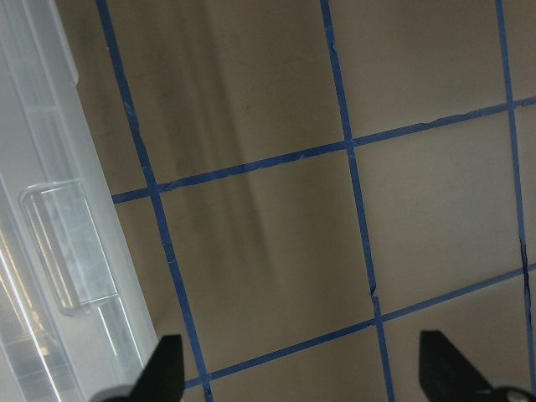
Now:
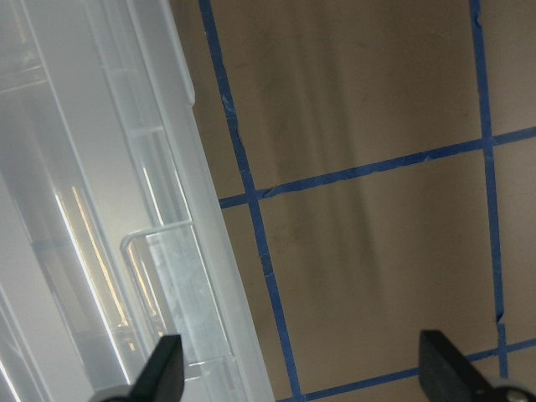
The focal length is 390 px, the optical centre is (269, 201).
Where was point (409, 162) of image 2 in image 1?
[288, 160]
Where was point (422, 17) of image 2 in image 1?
[290, 43]
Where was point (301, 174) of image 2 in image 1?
[197, 170]
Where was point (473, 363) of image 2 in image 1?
[356, 332]
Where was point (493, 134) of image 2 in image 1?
[353, 137]
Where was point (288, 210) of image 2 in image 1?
[187, 202]
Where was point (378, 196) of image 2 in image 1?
[265, 188]
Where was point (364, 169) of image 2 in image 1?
[251, 166]
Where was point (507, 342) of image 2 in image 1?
[382, 313]
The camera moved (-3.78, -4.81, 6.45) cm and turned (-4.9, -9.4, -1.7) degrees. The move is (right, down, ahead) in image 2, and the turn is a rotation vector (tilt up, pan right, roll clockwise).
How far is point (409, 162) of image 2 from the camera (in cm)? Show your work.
Match in image 1: (288, 160)
Lens distortion: small
Without the rotation = (288, 160) rotated by (4.9, 9.4, 1.7) degrees = (356, 126)
Disparity in x = 356 - 409 = -53 px
Pixels from centre = 356 - 269 = 87 px
Depth = (focal length × move right - pixels from centre × move ahead) / disparity = (390 × (-3.78) - 87 × 6.45) / (-53) = (-1474.2 - 561.15) / (-53) = -2035.35 / (-53) = 38.4 cm
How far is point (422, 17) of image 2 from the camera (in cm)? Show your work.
Match in image 1: (290, 43)
Lens distortion: small
Without the rotation = (290, 43) rotated by (4.9, 9.4, 1.7) degrees = (363, 0)
Disparity in x = 363 - 422 = -59 px
Pixels from centre = 363 - 269 = 94 px
Depth = (focal length × move right - pixels from centre × move ahead) / disparity = (390 × (-3.78) - 94 × 6.45) / (-59) = (-1474.2 - 606.3) / (-59) = -2080.5 / (-59) = 35.3 cm
